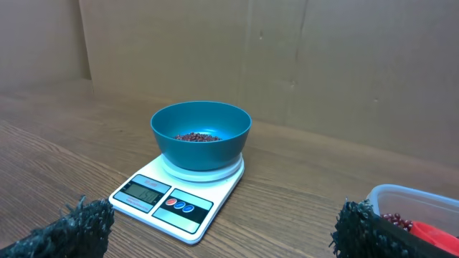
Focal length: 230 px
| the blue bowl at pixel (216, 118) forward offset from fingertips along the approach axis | 361 millimeters |
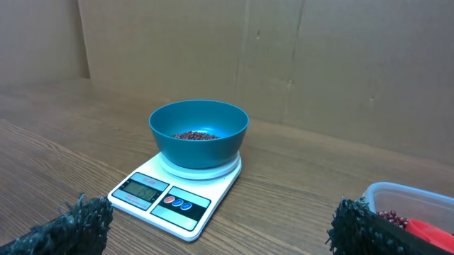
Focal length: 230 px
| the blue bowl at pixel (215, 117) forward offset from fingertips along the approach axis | 359 millimeters |
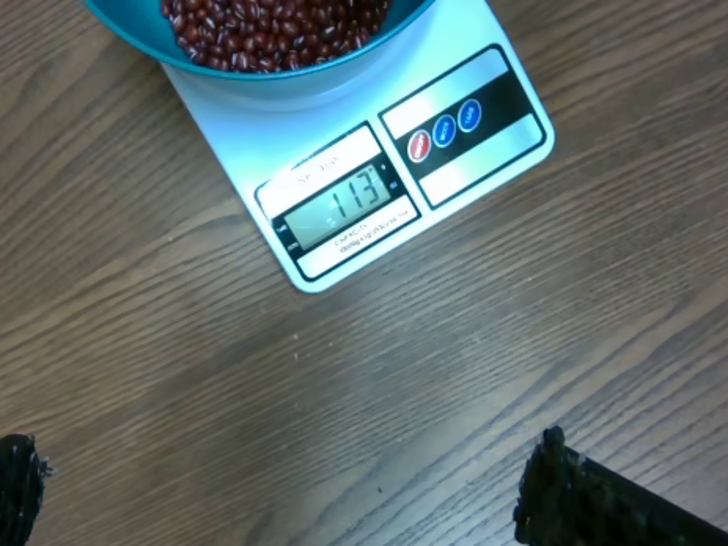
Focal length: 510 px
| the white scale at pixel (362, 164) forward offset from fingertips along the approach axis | 186 millimeters |
